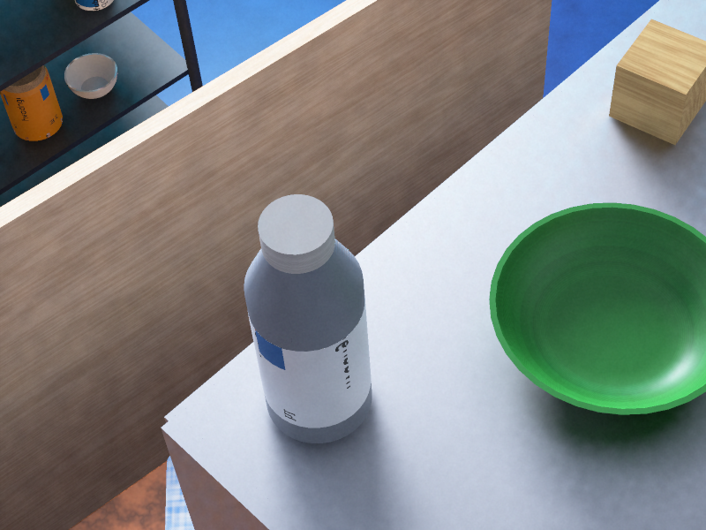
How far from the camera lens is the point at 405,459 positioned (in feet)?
2.11

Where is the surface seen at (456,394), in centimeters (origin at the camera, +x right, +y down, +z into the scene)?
(4.9, 6.1, 66.3)

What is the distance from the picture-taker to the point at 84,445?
5.152 feet

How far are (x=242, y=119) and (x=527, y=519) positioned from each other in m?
0.81

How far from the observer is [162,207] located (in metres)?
1.38

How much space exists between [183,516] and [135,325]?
26.1 cm

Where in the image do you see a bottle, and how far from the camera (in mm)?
(309, 322), 572 mm

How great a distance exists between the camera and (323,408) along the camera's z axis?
2.051 feet

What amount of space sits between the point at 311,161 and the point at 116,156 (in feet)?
0.89

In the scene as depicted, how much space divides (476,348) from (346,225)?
37.82 inches

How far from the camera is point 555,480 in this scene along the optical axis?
2.080 feet

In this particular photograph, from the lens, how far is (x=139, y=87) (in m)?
2.21

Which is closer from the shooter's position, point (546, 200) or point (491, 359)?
point (491, 359)

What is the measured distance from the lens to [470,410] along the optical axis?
0.66m

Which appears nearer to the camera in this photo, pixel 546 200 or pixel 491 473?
pixel 491 473

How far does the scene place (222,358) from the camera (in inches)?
64.69

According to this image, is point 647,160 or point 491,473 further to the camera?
point 647,160

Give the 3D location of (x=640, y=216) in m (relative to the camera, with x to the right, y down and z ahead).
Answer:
(0.141, -0.024, 0.688)
